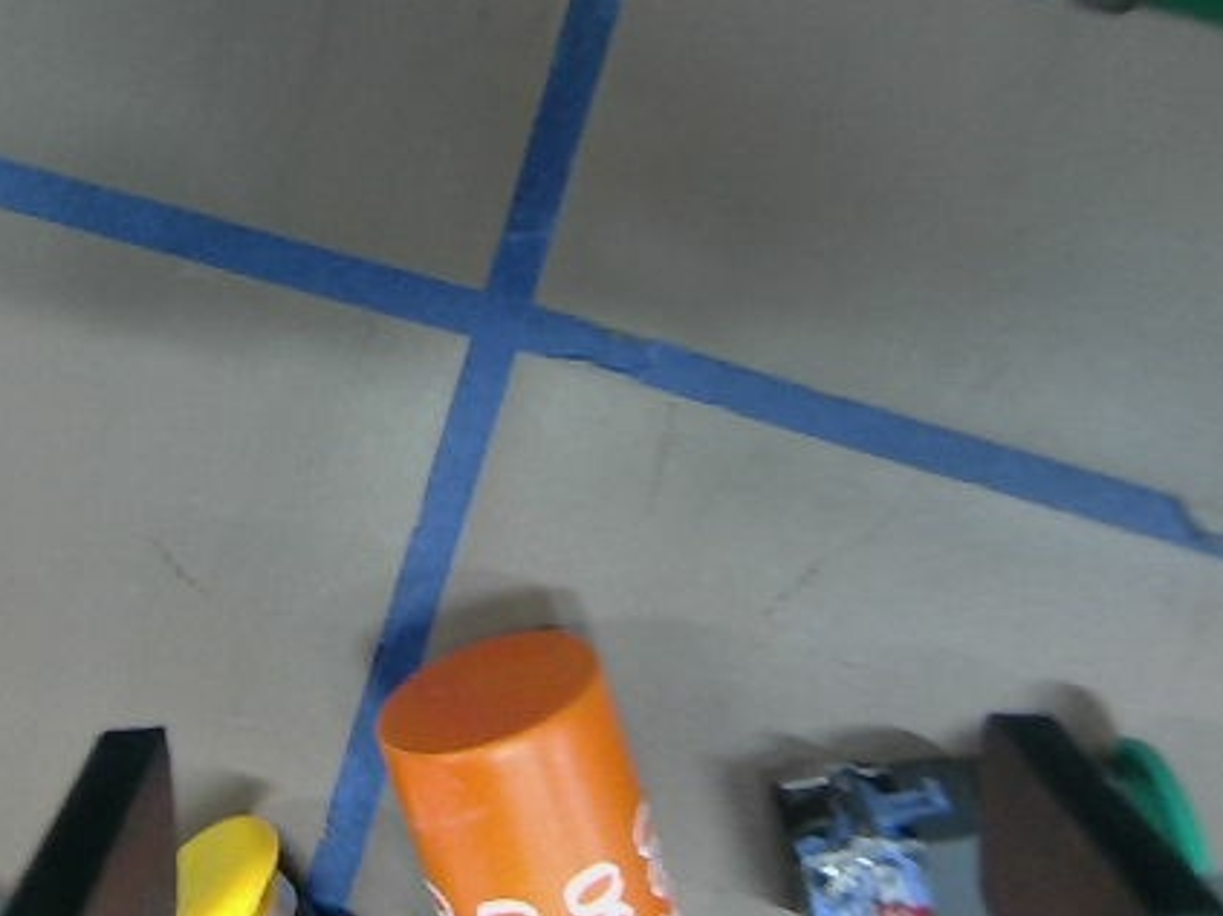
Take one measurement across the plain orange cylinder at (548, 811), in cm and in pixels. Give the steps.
Physical size ≈ 4.4 cm
Edges: (418, 852), (639, 783)
Size in pixels = sqrt((639 - 418)^2 + (852 - 783)^2) = 232 px
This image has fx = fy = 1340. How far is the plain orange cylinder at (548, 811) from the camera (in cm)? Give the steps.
Depth = focal length * physical size / size in pixels = 1340 * 4.4 / 232 = 25.4 cm
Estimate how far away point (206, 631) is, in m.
0.27
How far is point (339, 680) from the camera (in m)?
0.27
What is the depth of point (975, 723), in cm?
27.3
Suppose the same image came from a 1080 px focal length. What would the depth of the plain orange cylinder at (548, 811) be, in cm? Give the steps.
Depth = focal length * physical size / size in pixels = 1080 * 4.4 / 232 = 20.5 cm
